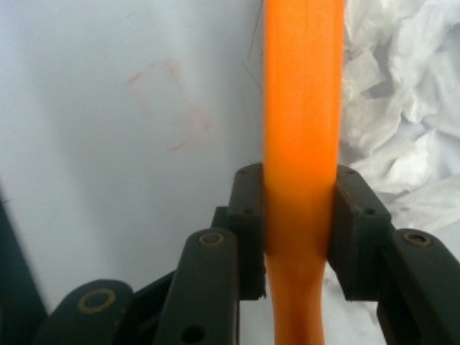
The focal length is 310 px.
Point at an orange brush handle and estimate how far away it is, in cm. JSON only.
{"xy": [304, 22], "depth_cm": 8.1}
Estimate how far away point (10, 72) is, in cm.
16.2
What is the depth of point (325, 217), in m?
0.09
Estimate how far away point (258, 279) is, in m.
0.08
